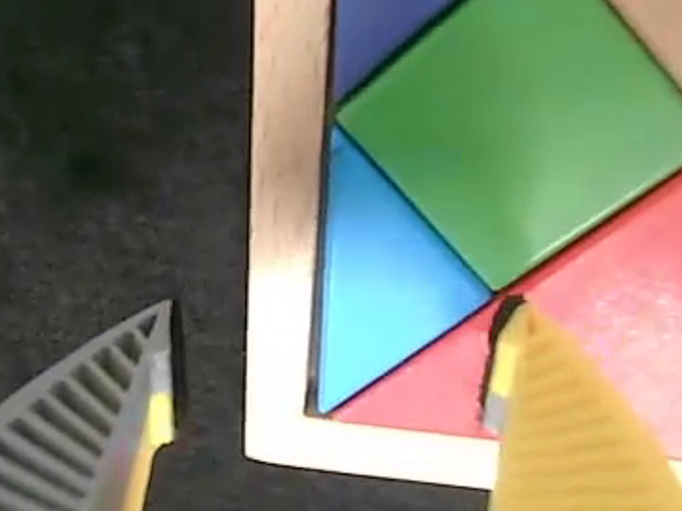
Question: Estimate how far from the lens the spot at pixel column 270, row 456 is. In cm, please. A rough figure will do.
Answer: Approx. 15 centimeters

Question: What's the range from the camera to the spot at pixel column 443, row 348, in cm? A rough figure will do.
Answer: Approx. 14 centimeters

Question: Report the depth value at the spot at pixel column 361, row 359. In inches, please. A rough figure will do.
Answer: Approx. 5 inches

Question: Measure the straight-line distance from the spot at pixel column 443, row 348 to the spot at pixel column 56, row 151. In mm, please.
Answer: Approx. 68 millimeters

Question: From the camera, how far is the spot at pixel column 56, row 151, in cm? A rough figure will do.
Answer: Approx. 13 centimeters

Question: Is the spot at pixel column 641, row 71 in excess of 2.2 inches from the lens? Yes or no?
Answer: Yes

